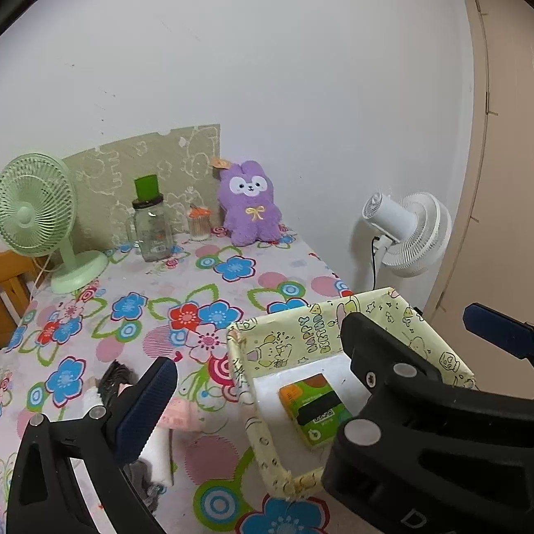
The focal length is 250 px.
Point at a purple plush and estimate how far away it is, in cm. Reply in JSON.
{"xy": [253, 217], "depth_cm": 55.3}
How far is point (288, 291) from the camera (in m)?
0.438
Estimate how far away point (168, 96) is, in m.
0.434
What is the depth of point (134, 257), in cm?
53.9
